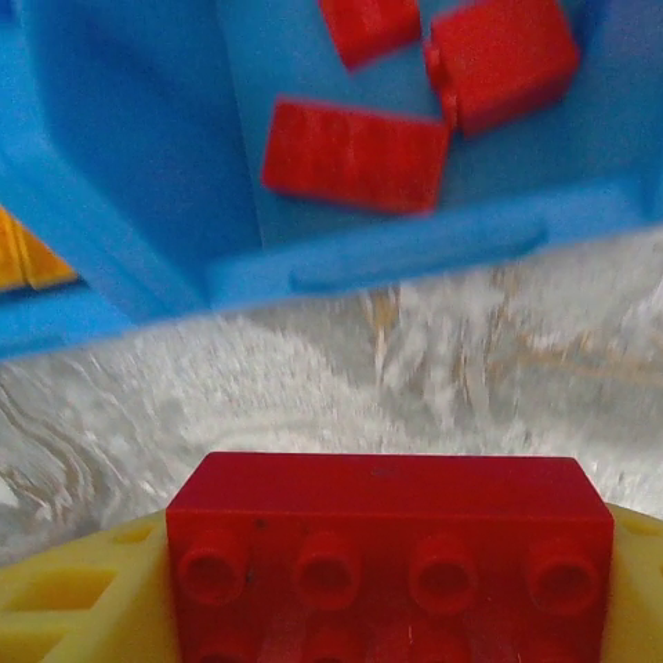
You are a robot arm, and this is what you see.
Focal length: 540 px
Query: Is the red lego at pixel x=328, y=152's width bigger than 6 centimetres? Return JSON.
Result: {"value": false}
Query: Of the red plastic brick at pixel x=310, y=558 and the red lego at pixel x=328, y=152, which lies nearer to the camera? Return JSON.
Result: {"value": "red plastic brick"}
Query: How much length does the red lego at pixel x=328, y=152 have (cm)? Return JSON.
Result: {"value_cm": 6.4}
